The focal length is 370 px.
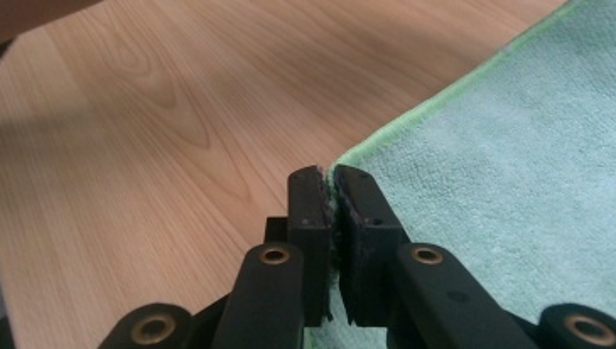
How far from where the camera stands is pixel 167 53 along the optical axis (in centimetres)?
23.4

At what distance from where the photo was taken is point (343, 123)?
19.1 cm

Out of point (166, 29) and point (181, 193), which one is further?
point (166, 29)

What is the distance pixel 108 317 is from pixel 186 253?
0.035m

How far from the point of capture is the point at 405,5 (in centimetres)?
26.3

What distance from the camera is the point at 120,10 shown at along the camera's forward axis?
0.880 feet

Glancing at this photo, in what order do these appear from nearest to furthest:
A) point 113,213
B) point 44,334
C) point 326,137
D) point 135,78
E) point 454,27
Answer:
point 44,334, point 113,213, point 326,137, point 135,78, point 454,27

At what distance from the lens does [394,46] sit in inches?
9.17

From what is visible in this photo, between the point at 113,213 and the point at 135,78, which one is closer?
the point at 113,213

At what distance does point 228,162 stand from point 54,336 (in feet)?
0.315

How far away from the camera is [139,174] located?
173 mm

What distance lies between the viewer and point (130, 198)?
0.539 ft

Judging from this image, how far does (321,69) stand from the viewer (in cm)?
21.9

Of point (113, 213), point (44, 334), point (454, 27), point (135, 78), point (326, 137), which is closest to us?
point (44, 334)

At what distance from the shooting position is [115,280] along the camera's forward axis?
14.1cm

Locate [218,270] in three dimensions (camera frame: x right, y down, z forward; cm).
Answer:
(-3.5, 3.8, 14.3)

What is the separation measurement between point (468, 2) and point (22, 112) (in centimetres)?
29.7

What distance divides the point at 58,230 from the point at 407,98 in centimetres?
18.2

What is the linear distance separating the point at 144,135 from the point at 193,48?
0.080 meters

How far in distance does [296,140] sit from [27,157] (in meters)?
0.137

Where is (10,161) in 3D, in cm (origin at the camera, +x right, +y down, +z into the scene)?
(-15.0, -0.7, 17.9)

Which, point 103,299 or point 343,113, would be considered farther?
point 343,113

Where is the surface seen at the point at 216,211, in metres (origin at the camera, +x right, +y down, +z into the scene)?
(-0.040, 0.016, 0.160)
